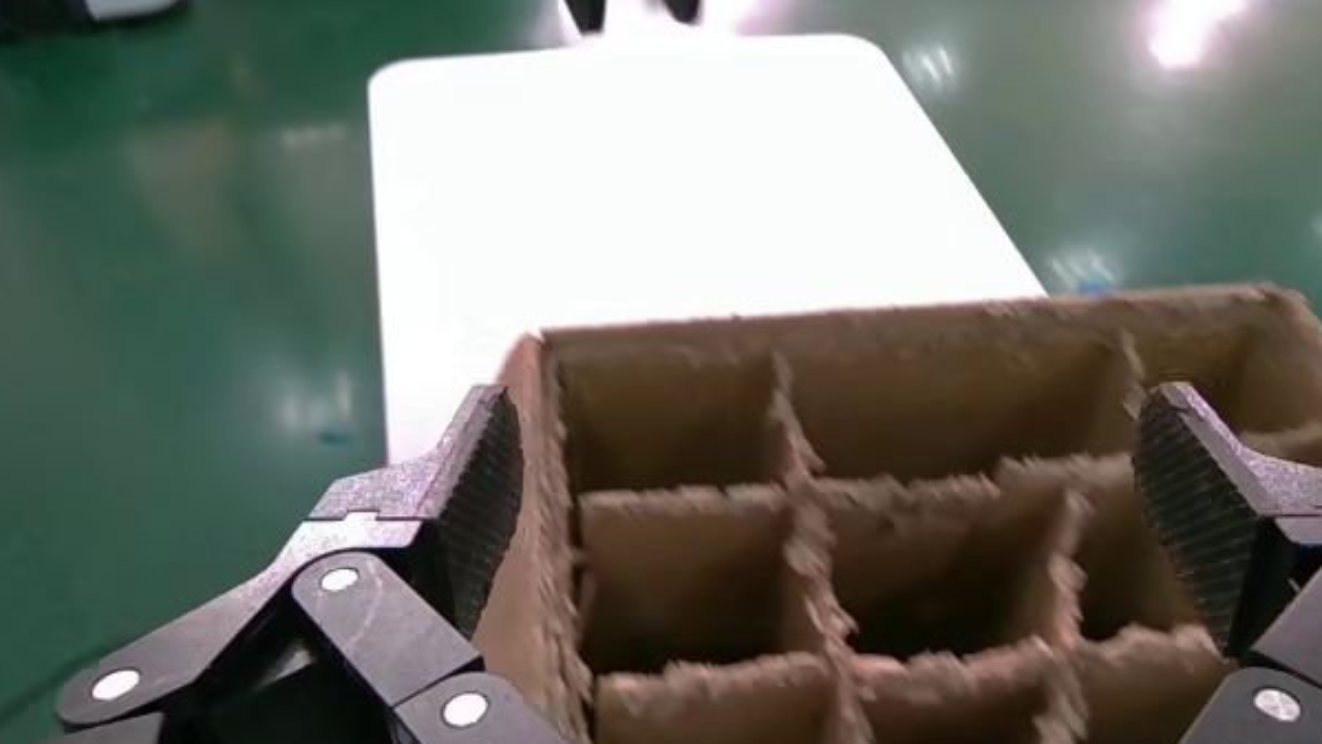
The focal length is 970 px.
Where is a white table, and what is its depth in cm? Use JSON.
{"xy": [656, 177], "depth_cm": 93.9}
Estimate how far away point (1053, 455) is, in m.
0.534
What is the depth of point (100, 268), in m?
1.805
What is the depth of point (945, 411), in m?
0.502
